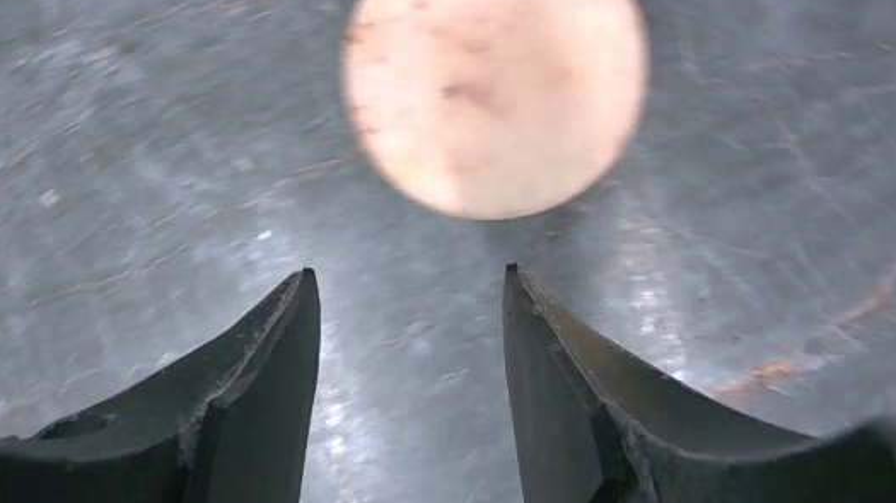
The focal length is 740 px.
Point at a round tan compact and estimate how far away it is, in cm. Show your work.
Position in the image: (494, 57)
Opposite edges: (357, 131), (635, 3)
Size in the image = sqrt((635 - 357)^2 + (131 - 3)^2) = 306 px
Real size ≈ 8.7 cm
Distance = focal length * real size / size in the image = 740 * 8.7 / 306 = 21.0 cm
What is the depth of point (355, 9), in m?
0.232
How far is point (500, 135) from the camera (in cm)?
21.3
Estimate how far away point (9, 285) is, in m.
0.259
